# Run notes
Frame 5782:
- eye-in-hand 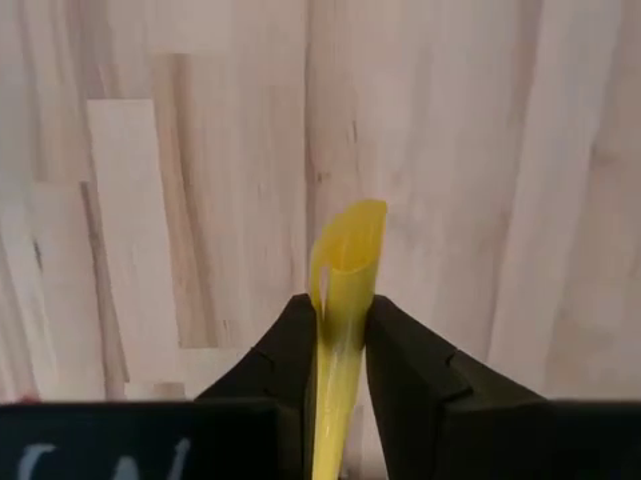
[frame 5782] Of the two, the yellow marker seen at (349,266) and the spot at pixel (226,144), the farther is the spot at pixel (226,144).
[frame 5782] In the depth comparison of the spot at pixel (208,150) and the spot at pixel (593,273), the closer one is the spot at pixel (208,150).
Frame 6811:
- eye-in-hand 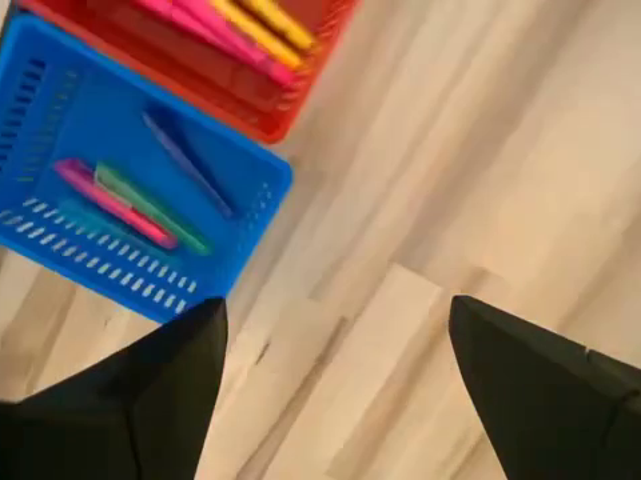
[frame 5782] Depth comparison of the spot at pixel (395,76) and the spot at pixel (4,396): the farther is the spot at pixel (4,396).
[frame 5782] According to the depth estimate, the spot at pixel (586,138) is 29 cm from the camera.
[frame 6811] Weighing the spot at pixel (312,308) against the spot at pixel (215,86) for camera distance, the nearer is the spot at pixel (215,86).
